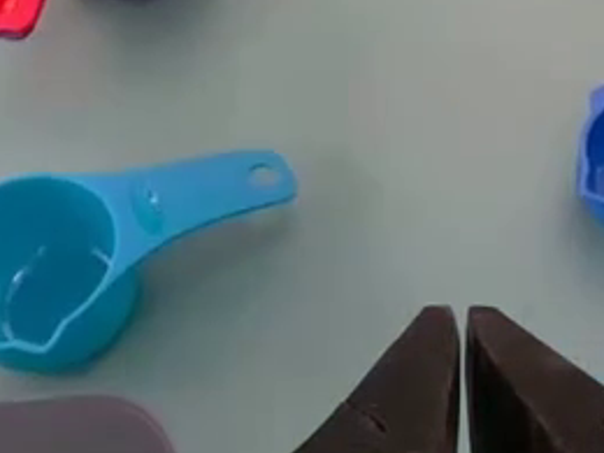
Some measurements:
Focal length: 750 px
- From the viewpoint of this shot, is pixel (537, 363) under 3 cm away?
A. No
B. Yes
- A
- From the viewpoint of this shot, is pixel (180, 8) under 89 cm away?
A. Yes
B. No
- A
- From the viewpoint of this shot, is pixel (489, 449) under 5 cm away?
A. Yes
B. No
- B
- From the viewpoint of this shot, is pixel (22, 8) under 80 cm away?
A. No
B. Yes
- B
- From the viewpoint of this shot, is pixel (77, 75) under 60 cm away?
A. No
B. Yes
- B
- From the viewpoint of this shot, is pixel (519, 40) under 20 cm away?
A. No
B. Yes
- A
